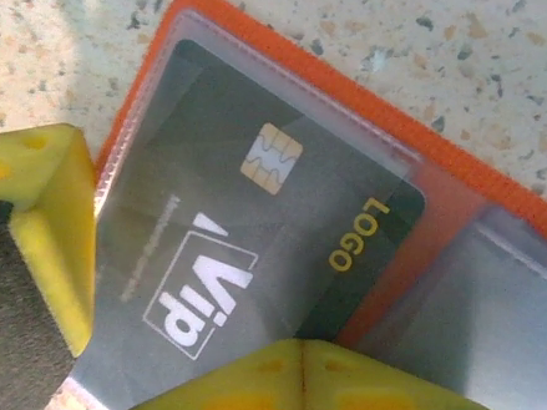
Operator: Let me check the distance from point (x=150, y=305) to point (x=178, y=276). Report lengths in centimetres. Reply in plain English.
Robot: Around 1.2cm, point to point.
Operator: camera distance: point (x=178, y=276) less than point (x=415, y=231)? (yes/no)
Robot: no
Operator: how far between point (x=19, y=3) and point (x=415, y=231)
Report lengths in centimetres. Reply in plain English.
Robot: roughly 10.3cm
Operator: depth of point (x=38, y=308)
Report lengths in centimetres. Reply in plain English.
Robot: Around 7.5cm.
